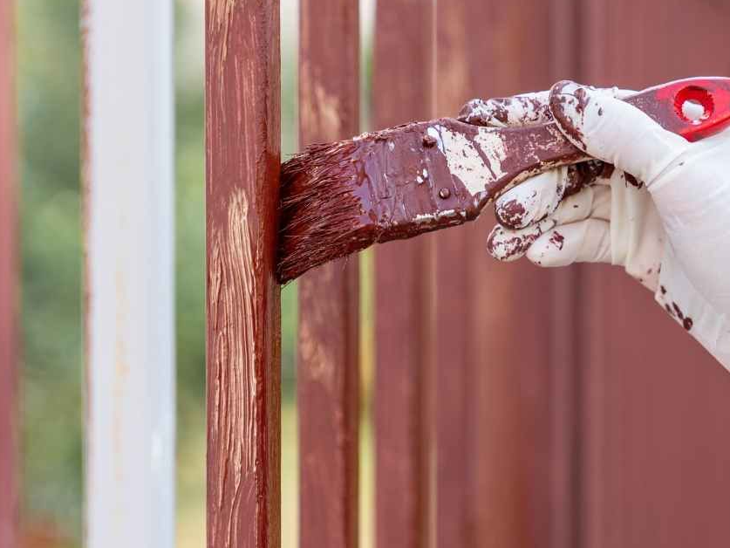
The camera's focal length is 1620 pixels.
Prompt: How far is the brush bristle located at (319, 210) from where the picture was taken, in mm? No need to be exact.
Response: 638 mm

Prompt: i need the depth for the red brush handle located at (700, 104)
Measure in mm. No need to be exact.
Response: 636 mm

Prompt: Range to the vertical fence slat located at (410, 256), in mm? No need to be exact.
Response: 866 mm

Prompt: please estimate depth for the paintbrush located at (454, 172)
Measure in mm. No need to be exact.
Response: 637 mm

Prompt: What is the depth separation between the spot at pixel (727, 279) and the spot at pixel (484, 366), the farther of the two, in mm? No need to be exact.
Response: 362 mm

